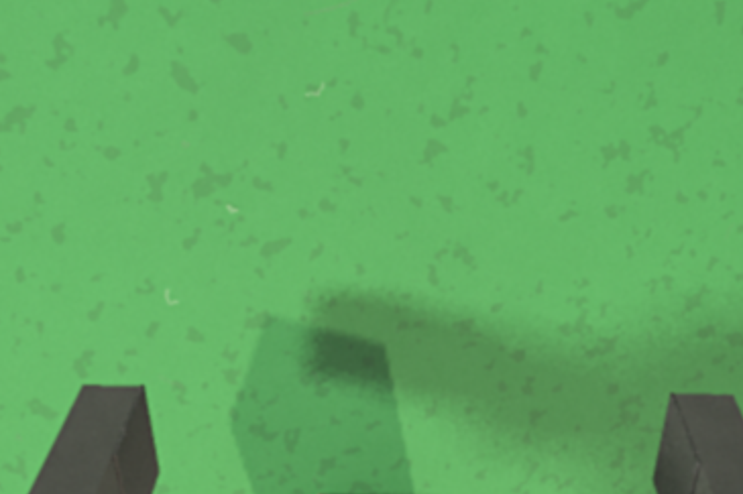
The distance from the fingertips to the surface at (465, 198) is 5.8 centimeters.
